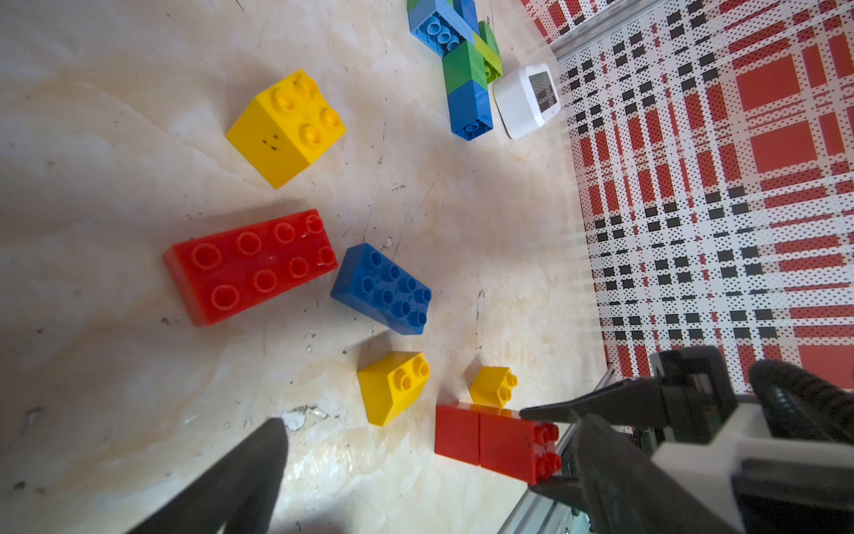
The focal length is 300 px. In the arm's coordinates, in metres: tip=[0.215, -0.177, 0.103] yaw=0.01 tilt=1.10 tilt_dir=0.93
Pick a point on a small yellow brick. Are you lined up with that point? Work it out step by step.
Small yellow brick: at (392, 386)
Spot straight below the gripper: (292, 410)
Error right in the image ≈ 0.041 m
Error up in the image ≈ 0.011 m
Image right, in the arm's axes = (cos(yaw), sin(yaw)) = (cos(0.01), sin(0.01)) = (1.000, 0.010)
Image up, in the arm's axes = (-sin(yaw), cos(yaw)) = (-0.010, 1.000)
Move = error right × image right + error up × image up = 0.041 × (1.000, 0.010) + 0.011 × (-0.010, 1.000) = (0.041, 0.011) m
Goal = tip + move = (0.215, -0.177) + (0.041, 0.011) = (0.256, -0.166) m
Length of the move = √(0.041² + 0.011²) = 0.042 m
Lined up (within 0.02 m)? 0.042 ≥ 0.02, so no
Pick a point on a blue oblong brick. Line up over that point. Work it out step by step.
Blue oblong brick: at (381, 288)
Spot straight below the gripper: (292, 410)
Error right in the image ≈ 0.036 m
Error up in the image ≈ 0.063 m
Image right, in the arm's axes = (cos(yaw), sin(yaw)) = (cos(0.01), sin(0.01)) = (1.000, 0.010)
Image up, in the arm's axes = (-sin(yaw), cos(yaw)) = (-0.010, 1.000)
Move = error right × image right + error up × image up = 0.036 × (1.000, 0.010) + 0.063 × (-0.010, 1.000) = (0.035, 0.063) m
Goal = tip + move = (0.215, -0.177) + (0.035, 0.063) = (0.250, -0.114) m
Length of the move = √(0.035² + 0.063²) = 0.072 m
Lined up to begin with (within 0.02 m)? 0.072 ≥ 0.02, so no
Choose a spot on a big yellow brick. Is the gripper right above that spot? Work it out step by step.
Big yellow brick: at (285, 127)
Spot straight below the gripper: (292, 410)
Error right in the image ≈ -0.041 m
Error up in the image ≈ 0.112 m
Image right, in the arm's axes = (cos(yaw), sin(yaw)) = (cos(0.01), sin(0.01)) = (1.000, 0.010)
Image up, in the arm's axes = (-sin(yaw), cos(yaw)) = (-0.010, 1.000)
Move = error right × image right + error up × image up = -0.041 × (1.000, 0.010) + 0.112 × (-0.010, 1.000) = (-0.042, 0.112) m
Goal = tip + move = (0.215, -0.177) + (-0.042, 0.112) = (0.173, -0.065) m
Length of the move = √((-0.042)² + 0.112²) = 0.120 m
Lined up (within 0.02 m)? 0.120 ≥ 0.02, so no
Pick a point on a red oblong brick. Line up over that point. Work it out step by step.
Red oblong brick: at (250, 265)
Spot straight below the gripper: (292, 410)
Error right in the image ≈ -0.037 m
Error up in the image ≈ 0.058 m
Image right, in the arm's axes = (cos(yaw), sin(yaw)) = (cos(0.01), sin(0.01)) = (1.000, 0.010)
Image up, in the arm's axes = (-sin(yaw), cos(yaw)) = (-0.010, 1.000)
Move = error right × image right + error up × image up = -0.037 × (1.000, 0.010) + 0.058 × (-0.010, 1.000) = (-0.038, 0.058) m
Goal = tip + move = (0.215, -0.177) + (-0.038, 0.058) = (0.177, -0.119) m
Length of the move = √((-0.038)² + 0.058²) = 0.069 m
Lined up to begin with (within 0.02 m)? 0.069 ≥ 0.02, so no
